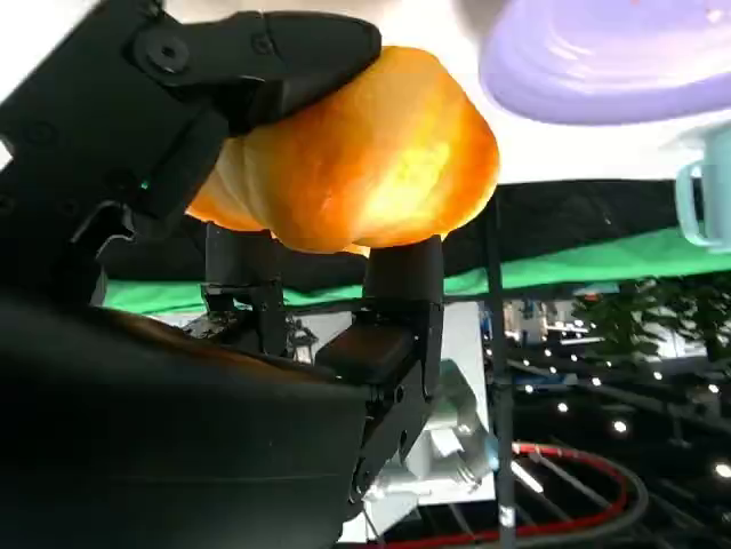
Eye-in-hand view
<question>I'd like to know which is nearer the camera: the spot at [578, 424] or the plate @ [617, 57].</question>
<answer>the plate @ [617, 57]</answer>
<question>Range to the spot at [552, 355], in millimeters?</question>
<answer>4677 mm</answer>
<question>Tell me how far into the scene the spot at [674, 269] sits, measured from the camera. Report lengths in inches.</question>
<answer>33.3 in</answer>
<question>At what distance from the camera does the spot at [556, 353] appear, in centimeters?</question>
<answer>466.8 cm</answer>
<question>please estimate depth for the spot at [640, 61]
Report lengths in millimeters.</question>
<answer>213 mm</answer>
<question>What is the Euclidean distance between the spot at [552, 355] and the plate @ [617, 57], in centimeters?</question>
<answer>491.5 cm</answer>
